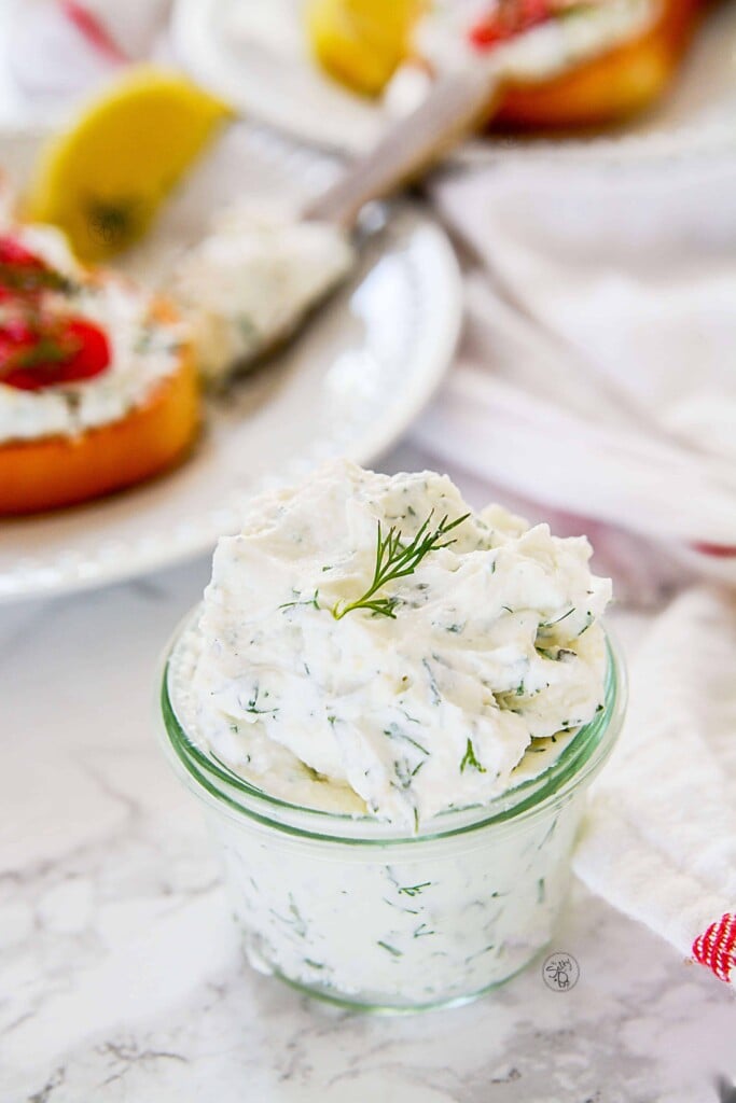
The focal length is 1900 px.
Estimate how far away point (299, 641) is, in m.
0.32
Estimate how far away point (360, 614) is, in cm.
31.5
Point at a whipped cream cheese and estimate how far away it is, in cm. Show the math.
Pixel: (404, 662)
Opposite edges: (198, 650), (602, 646)
Size in pixels = √((602 - 198)² + (650 - 646)²) = 404 px
Physical size ≈ 6.8 cm
Depth = focal length × physical size / size in pixels = 1900 × 6.8 / 404 = 32.0 cm
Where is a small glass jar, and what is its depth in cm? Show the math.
Pixel: (388, 878)
Opposite edges: (223, 855), (567, 884)
Size in pixels = √((567 - 223)² + (884 - 855)²) = 345 px
Physical size ≈ 6.1 cm
Depth = focal length × physical size / size in pixels = 1900 × 6.1 / 345 = 33.6 cm
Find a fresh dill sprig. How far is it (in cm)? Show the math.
Pixel: (399, 562)
Opposite edges: (341, 618), (466, 513)
Size in pixels = √((466 - 341)² + (618 - 513)²) = 163 px
Physical size ≈ 2.8 cm
Depth = focal length × physical size / size in pixels = 1900 × 2.8 / 163 = 32.6 cm
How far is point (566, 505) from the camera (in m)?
0.46
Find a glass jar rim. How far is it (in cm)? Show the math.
Pixel: (372, 827)
Opposite edges: (180, 771), (597, 771)
Size in pixels = 597 - 180 = 417 px
Physical size ≈ 7.1 cm
Depth = focal length × physical size / size in pixels = 1900 × 7.1 / 417 = 32.4 cm
